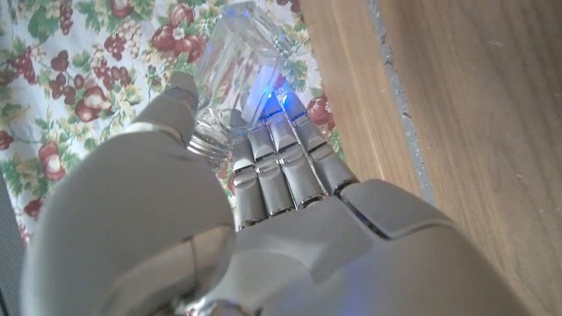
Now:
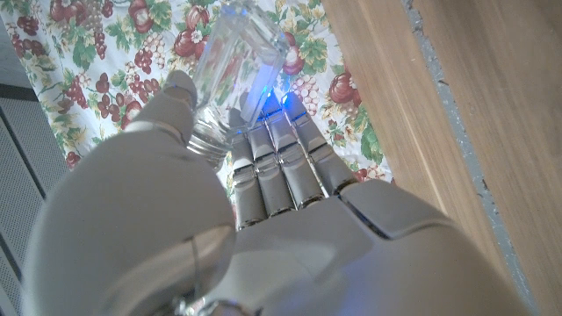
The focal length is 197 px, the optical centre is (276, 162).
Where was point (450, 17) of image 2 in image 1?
[416, 55]
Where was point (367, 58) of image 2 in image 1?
[343, 85]
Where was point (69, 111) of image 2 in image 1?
[11, 84]
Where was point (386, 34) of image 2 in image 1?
[361, 64]
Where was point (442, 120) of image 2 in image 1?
[404, 151]
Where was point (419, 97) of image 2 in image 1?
[385, 127]
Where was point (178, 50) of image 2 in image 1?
[156, 43]
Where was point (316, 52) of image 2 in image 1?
[297, 72]
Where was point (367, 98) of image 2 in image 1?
[340, 123]
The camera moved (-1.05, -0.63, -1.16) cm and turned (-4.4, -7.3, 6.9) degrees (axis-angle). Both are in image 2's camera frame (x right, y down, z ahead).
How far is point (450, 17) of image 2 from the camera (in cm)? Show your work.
In image 1: (416, 55)
Lens distortion: small, but non-square pixels can throw off triangulation
Depth ≈ 17.0 cm
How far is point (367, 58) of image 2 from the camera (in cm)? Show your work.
In image 1: (343, 85)
Lens distortion: small, but non-square pixels can throw off triangulation
Depth ≈ 34.8 cm
